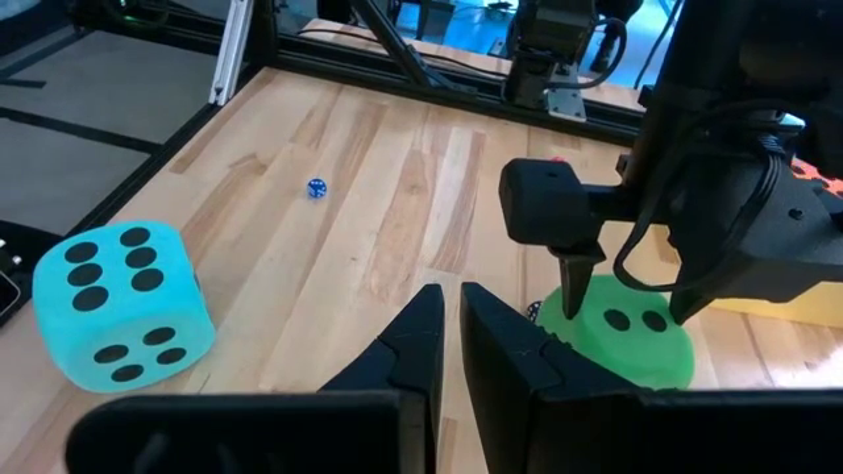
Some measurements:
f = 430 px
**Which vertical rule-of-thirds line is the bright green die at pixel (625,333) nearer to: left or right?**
right

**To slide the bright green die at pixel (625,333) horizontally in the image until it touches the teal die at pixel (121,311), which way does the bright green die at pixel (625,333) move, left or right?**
left

